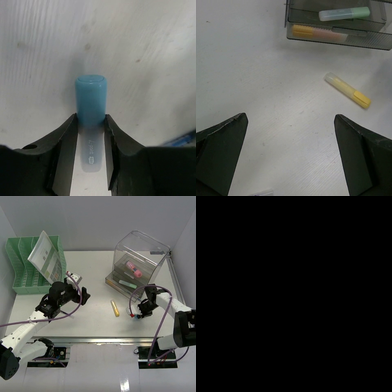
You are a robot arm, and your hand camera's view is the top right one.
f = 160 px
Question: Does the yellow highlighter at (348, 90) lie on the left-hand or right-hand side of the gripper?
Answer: Right

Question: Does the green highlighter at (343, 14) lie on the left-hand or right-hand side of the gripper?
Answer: Right

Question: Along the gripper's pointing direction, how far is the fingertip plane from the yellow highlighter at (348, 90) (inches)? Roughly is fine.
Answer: 7 in

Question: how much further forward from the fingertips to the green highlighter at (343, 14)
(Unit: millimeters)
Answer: 293 mm

